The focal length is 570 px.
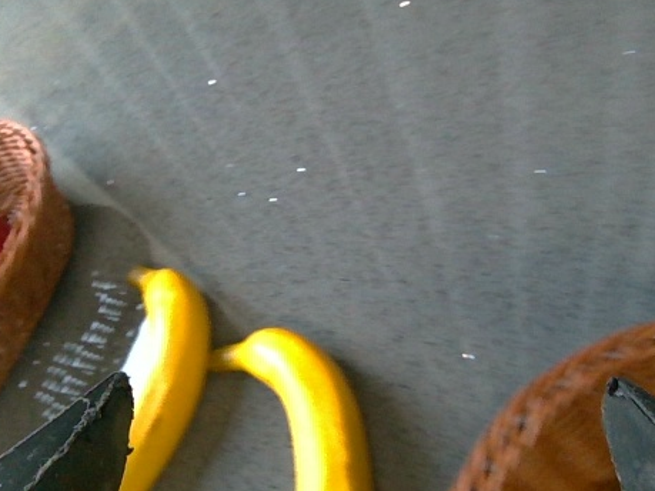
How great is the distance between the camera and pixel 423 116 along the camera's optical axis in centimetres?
41.3

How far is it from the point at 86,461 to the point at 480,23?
44.2 cm

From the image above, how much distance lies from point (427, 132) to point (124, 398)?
343 mm

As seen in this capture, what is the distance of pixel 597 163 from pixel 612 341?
0.152 meters

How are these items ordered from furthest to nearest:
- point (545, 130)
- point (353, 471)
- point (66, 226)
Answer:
point (66, 226) > point (545, 130) > point (353, 471)

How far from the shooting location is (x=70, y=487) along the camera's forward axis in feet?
0.250

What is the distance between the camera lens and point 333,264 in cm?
37.1

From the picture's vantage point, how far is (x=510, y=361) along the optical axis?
301mm

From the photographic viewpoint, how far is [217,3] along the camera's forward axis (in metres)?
0.572

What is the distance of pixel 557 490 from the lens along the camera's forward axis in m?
0.227

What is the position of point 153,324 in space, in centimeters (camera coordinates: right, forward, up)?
(-10.3, 33.4, -4.7)

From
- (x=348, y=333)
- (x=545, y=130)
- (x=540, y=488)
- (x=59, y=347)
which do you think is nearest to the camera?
(x=540, y=488)

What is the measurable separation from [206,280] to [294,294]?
68 mm

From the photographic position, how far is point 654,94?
35.9cm

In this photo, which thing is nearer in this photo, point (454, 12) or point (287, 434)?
point (287, 434)

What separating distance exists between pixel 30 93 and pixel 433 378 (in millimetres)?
532

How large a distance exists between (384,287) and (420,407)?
0.259 ft

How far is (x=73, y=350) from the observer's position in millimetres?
396

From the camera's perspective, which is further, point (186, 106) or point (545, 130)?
point (186, 106)

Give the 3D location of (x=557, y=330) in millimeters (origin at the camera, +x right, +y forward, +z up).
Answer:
(123, 302, -45)

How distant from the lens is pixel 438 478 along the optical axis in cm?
27.9

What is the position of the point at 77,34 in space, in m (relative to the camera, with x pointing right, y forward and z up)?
(-0.278, 0.634, 0.235)

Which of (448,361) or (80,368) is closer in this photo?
(448,361)
